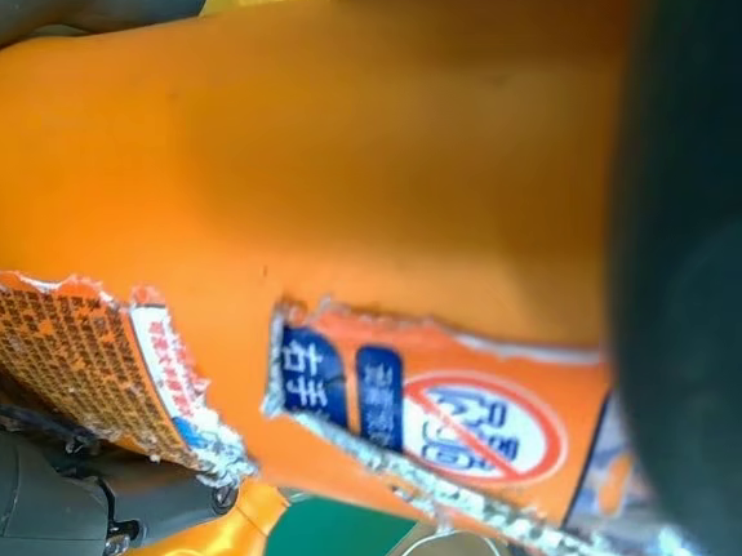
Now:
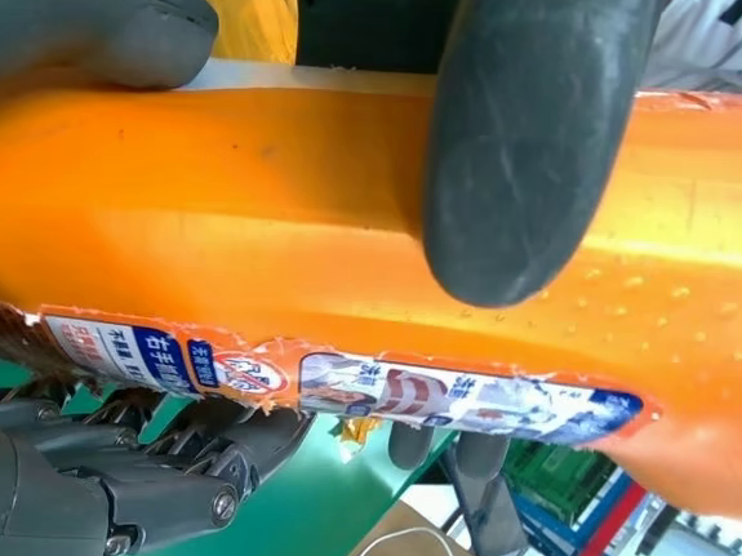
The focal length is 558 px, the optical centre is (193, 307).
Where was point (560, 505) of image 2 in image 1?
hidden
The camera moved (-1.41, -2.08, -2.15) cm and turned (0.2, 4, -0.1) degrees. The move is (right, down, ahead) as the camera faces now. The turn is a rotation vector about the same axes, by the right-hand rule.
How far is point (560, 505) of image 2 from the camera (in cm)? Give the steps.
In image 1: hidden, so can't triangulate
Estimated depth: about 196.2 cm
